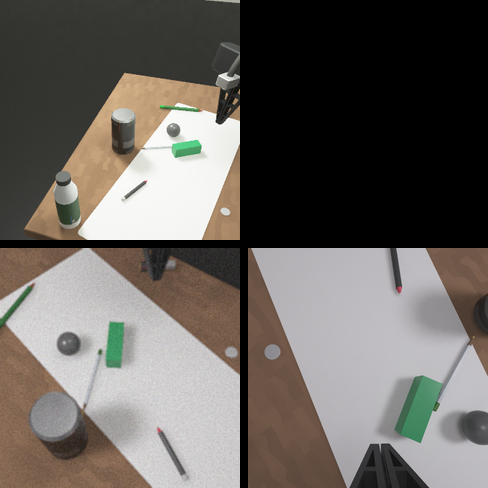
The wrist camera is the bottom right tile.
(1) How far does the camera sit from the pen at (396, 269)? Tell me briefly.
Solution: The pen at (396, 269) is at a depth of 28.2 cm.
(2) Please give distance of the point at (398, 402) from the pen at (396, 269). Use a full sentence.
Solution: The straight-line distance between the point at (398, 402) and the pen at (396, 269) is 19.0 cm.
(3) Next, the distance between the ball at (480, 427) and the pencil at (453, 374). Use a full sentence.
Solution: Going straight from the ball at (480, 427) to the pencil at (453, 374) covers 7.4 cm.
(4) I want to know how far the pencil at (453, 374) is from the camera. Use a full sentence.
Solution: The distance from the camera to the pencil at (453, 374) comes out to 27.6 cm.
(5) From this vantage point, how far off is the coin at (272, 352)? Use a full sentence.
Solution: Looking through the camera, the coin at (272, 352) is about 26.1 cm away.
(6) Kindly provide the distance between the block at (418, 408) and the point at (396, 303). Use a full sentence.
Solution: The distance separating the block at (418, 408) and the point at (396, 303) is roughly 15.2 cm.
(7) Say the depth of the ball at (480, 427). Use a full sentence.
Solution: From the viewpoint of this photo, the ball at (480, 427) is 23.8 cm away.
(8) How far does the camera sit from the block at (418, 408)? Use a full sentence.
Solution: The z-distance from the camera to the block at (418, 408) is 24.2 cm.
